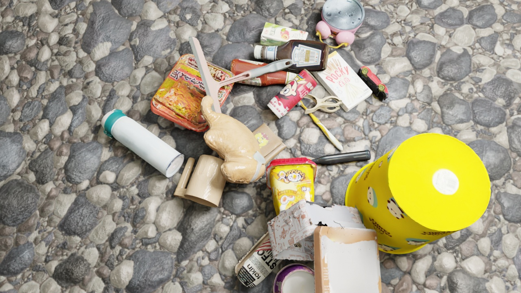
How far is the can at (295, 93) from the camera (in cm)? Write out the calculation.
Edges: (272, 112), (312, 75)
True size ~ 13.8 cm
Size in the image = sqrt((312 - 272)**2 + (112 - 75)**2) = 54 px
Focal length ~ 370 px
Distance from the camera = focal length * true size / size in the image = 370 * 13.8 / 54 = 94.6 cm
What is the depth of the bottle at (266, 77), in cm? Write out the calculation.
Edges: (230, 66), (295, 77)
True size ~ 17.4 cm
Size in the image = sqrt((295 - 230)**2 + (77 - 66)**2) = 66 px
Distance from the camera = focal length * true size / size in the image = 370 * 17.4 / 66 = 97.5 cm
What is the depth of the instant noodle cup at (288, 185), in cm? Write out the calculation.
Edges: (277, 158), (277, 214)
True size ~ 12.8 cm
Size in the image = 214 - 158 = 56 px
Distance from the camera = focal length * true size / size in the image = 370 * 12.8 / 56 = 84.6 cm
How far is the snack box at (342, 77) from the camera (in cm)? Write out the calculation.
Edges: (328, 55), (366, 98)
True size ~ 15.5 cm
Size in the image = sqrt((366 - 328)**2 + (98 - 55)**2) = 57 px
Distance from the camera = focal length * true size / size in the image = 370 * 15.5 / 57 = 100.6 cm
